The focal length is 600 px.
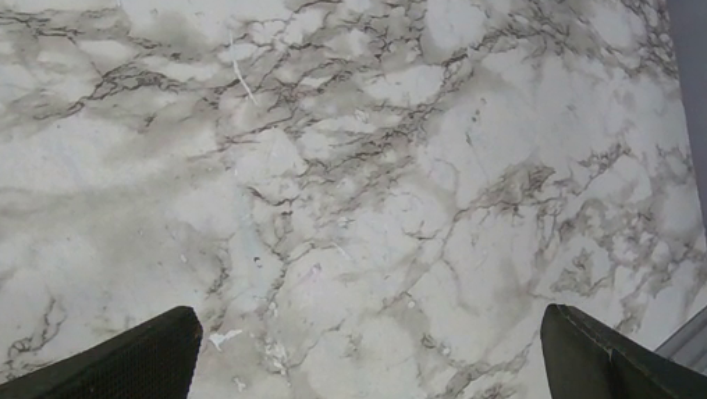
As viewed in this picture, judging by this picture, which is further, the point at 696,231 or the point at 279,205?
the point at 696,231

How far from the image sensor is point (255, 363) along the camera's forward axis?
1.027 feet

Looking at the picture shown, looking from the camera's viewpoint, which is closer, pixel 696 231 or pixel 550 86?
pixel 550 86

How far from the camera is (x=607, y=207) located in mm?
554

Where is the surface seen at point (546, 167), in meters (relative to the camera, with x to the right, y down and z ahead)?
(0.162, -0.026, 0.496)

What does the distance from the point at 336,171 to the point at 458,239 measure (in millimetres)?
113

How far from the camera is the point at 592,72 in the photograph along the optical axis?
561mm

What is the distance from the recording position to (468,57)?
0.45 m

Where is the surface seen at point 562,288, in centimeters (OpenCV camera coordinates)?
(17.7, 7.5, 49.4)

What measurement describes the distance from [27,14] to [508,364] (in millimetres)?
366

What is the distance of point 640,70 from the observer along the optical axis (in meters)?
0.63

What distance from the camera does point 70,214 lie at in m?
0.27

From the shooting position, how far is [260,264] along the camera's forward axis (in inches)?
12.70

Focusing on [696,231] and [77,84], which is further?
[696,231]

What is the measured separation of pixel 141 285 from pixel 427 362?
192mm

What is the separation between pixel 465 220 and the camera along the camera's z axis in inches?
16.82

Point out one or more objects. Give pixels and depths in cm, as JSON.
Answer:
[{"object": "marble", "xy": [370, 319], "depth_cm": 36.4}]

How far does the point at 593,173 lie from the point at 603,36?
0.14m
